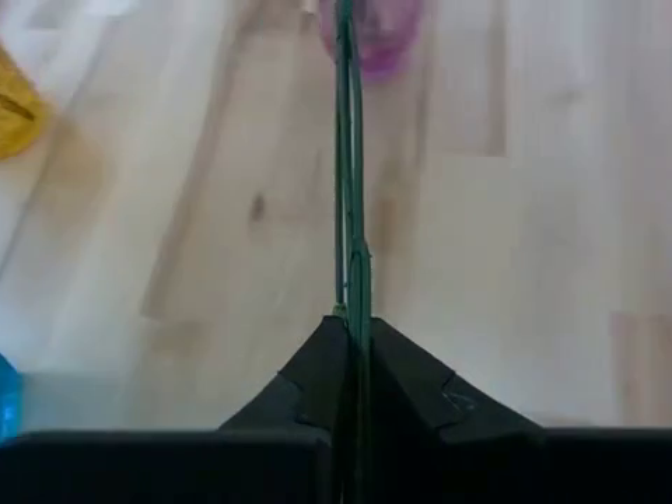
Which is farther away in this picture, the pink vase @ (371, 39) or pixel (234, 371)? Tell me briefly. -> The pink vase @ (371, 39).
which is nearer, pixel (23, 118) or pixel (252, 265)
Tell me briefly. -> Pixel (252, 265) is closest.
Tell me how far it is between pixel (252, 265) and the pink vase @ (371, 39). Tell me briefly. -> Around 0.138 m.
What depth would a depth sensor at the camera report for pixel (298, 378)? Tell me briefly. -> I'd estimate 0.072 m.
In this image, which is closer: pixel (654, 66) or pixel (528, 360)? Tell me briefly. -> Pixel (528, 360) is closer.
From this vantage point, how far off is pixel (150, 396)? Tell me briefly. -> About 0.206 m.
